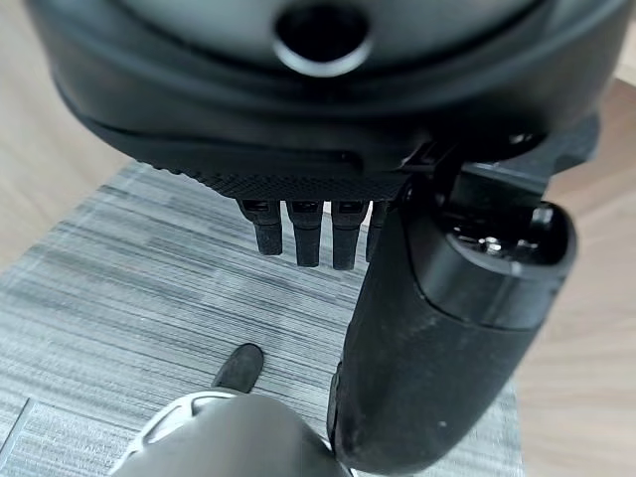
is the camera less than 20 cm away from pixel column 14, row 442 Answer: nope
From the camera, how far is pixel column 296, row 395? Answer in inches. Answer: 22.1 in
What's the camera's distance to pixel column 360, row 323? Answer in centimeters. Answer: 8.4 cm
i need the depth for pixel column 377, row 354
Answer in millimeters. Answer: 78 mm
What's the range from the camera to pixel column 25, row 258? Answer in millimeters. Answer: 543 mm
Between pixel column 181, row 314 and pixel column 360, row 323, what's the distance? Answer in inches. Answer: 22.5 in
